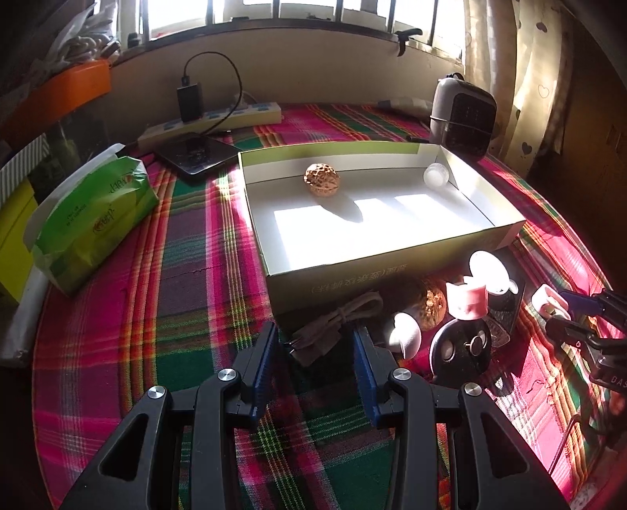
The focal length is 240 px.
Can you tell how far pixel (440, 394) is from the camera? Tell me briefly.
Close to 0.070 meters.
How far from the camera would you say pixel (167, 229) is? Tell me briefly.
Roughly 0.178 meters.
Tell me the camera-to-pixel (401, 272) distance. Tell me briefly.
I'd estimate 0.139 meters.
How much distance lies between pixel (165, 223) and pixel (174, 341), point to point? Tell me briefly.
About 0.115 meters apart.
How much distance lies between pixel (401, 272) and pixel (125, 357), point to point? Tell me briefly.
That's roughly 0.180 meters.
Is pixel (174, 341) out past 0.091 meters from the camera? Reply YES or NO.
YES
